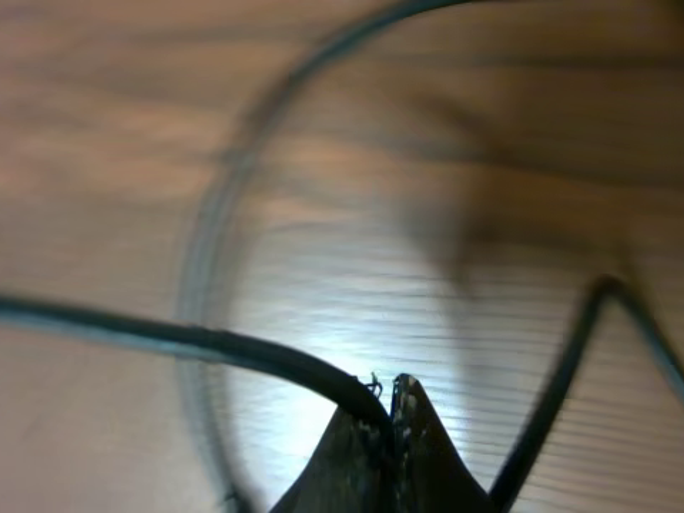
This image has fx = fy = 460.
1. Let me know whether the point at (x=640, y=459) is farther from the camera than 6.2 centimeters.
yes
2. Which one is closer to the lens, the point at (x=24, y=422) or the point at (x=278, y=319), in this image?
point at (x=278, y=319)
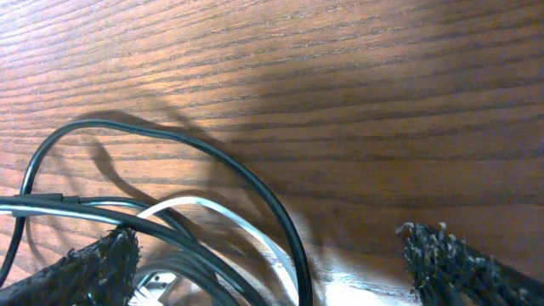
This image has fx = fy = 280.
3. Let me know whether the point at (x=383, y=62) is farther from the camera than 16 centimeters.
no
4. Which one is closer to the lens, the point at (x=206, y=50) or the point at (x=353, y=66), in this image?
point at (x=353, y=66)
